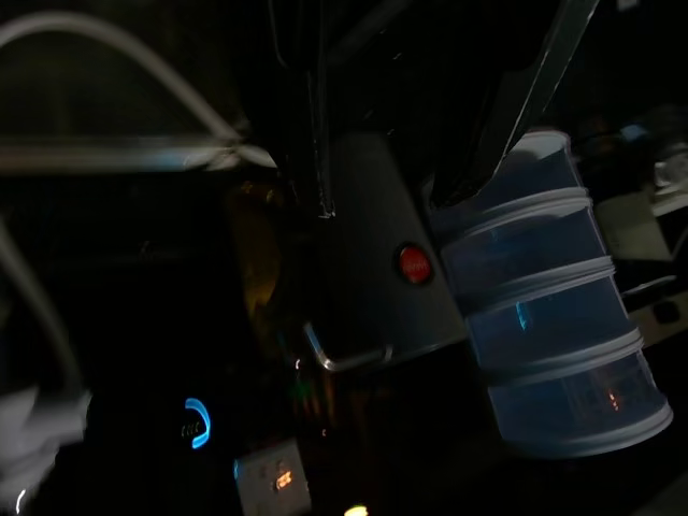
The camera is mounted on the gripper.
**Compute the norm of the vector from point column 228, row 139 to point column 213, row 51.
1. 60 mm
2. 86 mm
3. 122 mm
4. 175 mm**
2

**Give the depth of point column 228, row 139 relative to the camera.
1. 700 mm
2. 252 mm
3. 151 mm
4. 420 mm**
4

**depth of point column 61, row 211
1. 257 mm
2. 425 mm**
2

**distance from point column 23, row 176 to point column 61, row 211?
1. 6 mm
2. 52 mm
3. 26 mm
4. 13 mm**
2

